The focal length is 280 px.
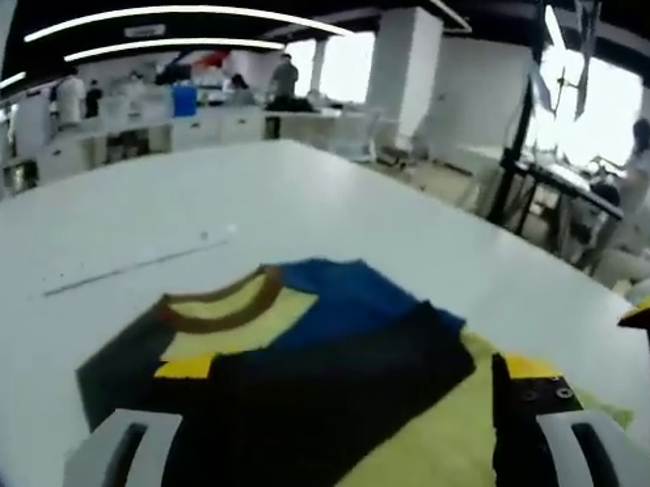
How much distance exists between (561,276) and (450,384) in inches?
13.13

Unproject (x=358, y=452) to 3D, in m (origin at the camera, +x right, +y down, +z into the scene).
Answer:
(0.017, 0.136, 0.143)

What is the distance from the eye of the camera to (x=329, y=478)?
126mm

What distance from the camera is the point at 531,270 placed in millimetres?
353

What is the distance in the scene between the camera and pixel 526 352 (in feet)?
0.70

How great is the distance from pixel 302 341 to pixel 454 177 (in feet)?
13.60

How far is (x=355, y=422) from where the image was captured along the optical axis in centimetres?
16.2

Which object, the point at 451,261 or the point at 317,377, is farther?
the point at 451,261

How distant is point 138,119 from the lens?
1653mm

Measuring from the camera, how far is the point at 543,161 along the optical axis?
0.49 m

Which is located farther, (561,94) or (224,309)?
(561,94)

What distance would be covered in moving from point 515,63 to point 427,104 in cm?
162.6

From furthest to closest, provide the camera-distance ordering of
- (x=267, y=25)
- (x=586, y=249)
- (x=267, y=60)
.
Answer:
(x=267, y=60)
(x=267, y=25)
(x=586, y=249)

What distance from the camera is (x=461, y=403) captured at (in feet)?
0.57

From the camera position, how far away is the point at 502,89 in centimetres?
305.7

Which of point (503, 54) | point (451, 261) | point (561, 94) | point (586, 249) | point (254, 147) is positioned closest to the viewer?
point (451, 261)

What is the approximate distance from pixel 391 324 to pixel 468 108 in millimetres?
4504

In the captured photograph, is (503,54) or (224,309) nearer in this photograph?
(224,309)

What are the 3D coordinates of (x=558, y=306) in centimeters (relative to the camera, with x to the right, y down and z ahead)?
(31.7, 9.0, 27.5)

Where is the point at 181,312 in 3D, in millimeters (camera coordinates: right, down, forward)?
(-137, 64, 235)

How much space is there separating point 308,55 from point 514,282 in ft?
20.58

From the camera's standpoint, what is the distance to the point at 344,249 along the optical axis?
1.211 ft

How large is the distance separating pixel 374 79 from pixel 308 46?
2341mm
